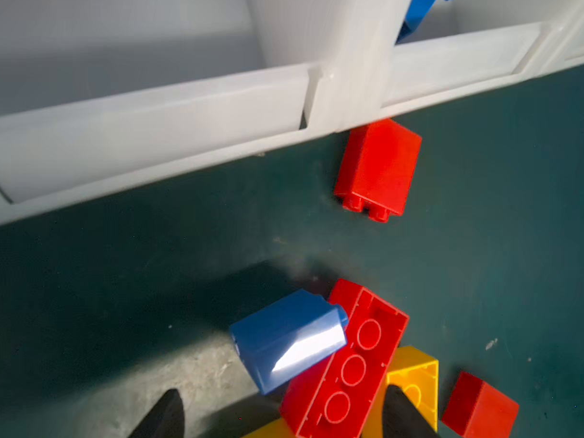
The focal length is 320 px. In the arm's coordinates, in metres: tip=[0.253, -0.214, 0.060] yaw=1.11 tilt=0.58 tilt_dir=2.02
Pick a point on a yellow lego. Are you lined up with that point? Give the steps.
Yellow lego: at (414, 367)
Spot straight below the gripper: (253, 355)
Offset right in the picture ~ 0.080 m
Offset up in the picture ~ -0.020 m
Picture right, in the arm's axes = (cos(yaw), sin(yaw)) = (cos(1.11), sin(1.11)) = (0.445, 0.896)
Picture up, in the arm's axes = (-sin(yaw), cos(yaw)) = (-0.896, 0.445)
Move = offset right * picture right + offset up * picture up = 0.080 * (0.445, 0.896) + (-0.020) * (-0.896, 0.445) = (0.054, 0.063) m
Goal = tip + move = (0.253, -0.214) + (0.054, 0.063) = (0.307, -0.151) m
Distance to move = sqrt(0.054**2 + 0.063**2) = 0.083 m
Lined up (within 0.02 m)? 0.083 >= 0.02, so no
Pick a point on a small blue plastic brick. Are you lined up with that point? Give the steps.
Small blue plastic brick: at (292, 334)
Spot straight below the gripper: (253, 355)
Offset right in the picture ~ 0.014 m
Offset up in the picture ~ 0.006 m
Picture right, in the arm's axes = (cos(yaw), sin(yaw)) = (cos(1.11), sin(1.11)) = (0.445, 0.896)
Picture up, in the arm's axes = (-sin(yaw), cos(yaw)) = (-0.896, 0.445)
Move = offset right * picture right + offset up * picture up = 0.014 * (0.445, 0.896) + 0.006 * (-0.896, 0.445) = (0.001, 0.015) m
Goal = tip + move = (0.253, -0.214) + (0.001, 0.015) = (0.254, -0.199) m
Distance to move = sqrt(0.001**2 + 0.015**2) = 0.015 m
Lined up (within 0.02 m)? 0.015 < 0.02, so yes
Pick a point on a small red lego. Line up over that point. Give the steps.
Small red lego: at (382, 151)
Spot straight below the gripper: (253, 355)
Offset right in the picture ~ 0.065 m
Offset up in the picture ~ 0.075 m
Picture right, in the arm's axes = (cos(yaw), sin(yaw)) = (cos(1.11), sin(1.11)) = (0.445, 0.896)
Picture up, in the arm's axes = (-sin(yaw), cos(yaw)) = (-0.896, 0.445)
Move = offset right * picture right + offset up * picture up = 0.065 * (0.445, 0.896) + 0.075 * (-0.896, 0.445) = (-0.038, 0.092) m
Goal = tip + move = (0.253, -0.214) + (-0.038, 0.092) = (0.215, -0.122) m
Distance to move = sqrt((-0.038)**2 + 0.092**2) = 0.100 m
Lined up before the move (within 0.02 m)? 0.100 >= 0.02, so no
